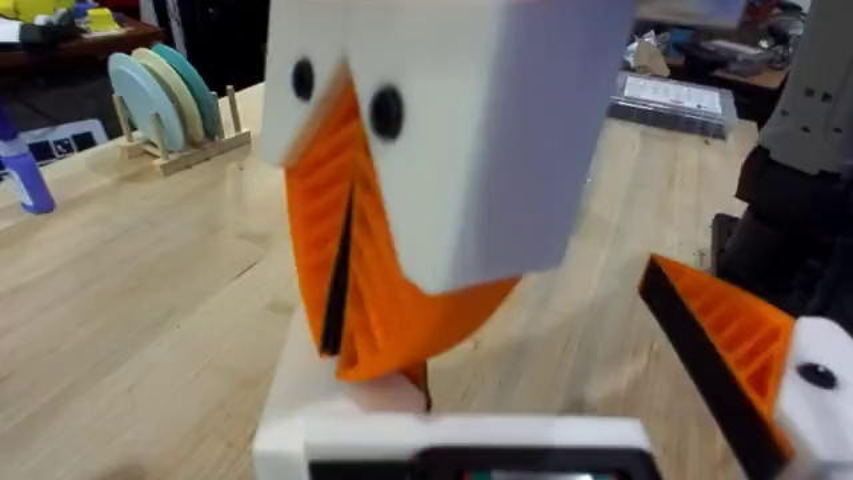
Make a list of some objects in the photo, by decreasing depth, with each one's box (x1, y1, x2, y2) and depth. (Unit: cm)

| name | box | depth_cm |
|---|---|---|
| yellow object | [88, 8, 120, 32] | 136.0 |
| clear plastic case | [608, 72, 737, 139] | 77.7 |
| light blue plate | [151, 44, 219, 139] | 56.3 |
| cream plate | [132, 48, 205, 144] | 52.4 |
| light blue plate | [108, 53, 187, 151] | 52.2 |

